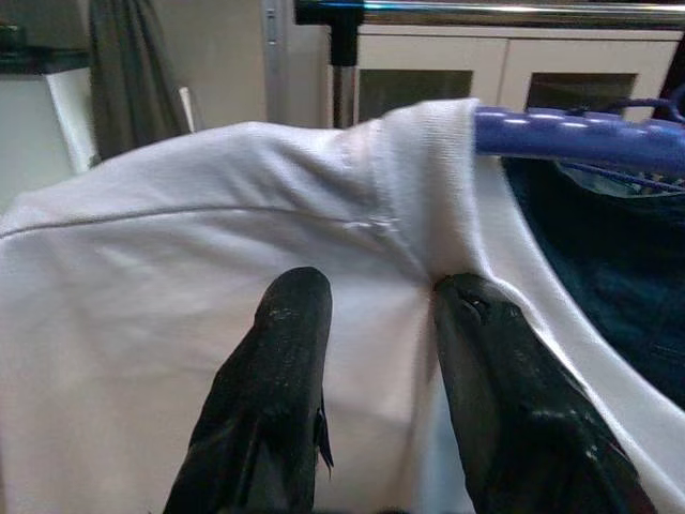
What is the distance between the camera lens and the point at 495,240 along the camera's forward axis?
103mm

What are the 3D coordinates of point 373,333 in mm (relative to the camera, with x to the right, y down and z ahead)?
(6, 20, 110)

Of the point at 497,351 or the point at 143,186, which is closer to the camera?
the point at 497,351

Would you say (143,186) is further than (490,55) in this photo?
No

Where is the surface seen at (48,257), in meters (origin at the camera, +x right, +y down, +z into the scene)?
(-0.081, 0.001, 0.118)

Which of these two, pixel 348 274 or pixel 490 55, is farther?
pixel 490 55

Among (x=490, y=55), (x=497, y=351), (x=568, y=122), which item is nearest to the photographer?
(x=497, y=351)

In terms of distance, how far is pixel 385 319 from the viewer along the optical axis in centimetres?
10.9

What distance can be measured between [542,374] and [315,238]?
0.059m

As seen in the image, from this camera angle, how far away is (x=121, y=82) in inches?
37.38

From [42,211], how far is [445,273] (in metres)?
0.106

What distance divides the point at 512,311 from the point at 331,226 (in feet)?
0.146

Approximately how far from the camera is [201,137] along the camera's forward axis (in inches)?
4.12

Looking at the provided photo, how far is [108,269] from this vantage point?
0.118 metres

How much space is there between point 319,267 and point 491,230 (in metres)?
0.042

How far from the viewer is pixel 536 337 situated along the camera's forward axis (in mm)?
71

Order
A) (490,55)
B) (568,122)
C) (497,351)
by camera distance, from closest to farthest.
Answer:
1. (497,351)
2. (568,122)
3. (490,55)

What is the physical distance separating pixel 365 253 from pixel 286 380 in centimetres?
4.6

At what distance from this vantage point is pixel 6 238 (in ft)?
0.383

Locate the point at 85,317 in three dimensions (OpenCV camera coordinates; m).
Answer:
(-0.075, 0.018, 0.124)

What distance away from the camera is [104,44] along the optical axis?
91.5cm

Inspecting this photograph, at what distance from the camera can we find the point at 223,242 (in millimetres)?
111

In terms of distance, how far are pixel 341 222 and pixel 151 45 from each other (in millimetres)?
1028
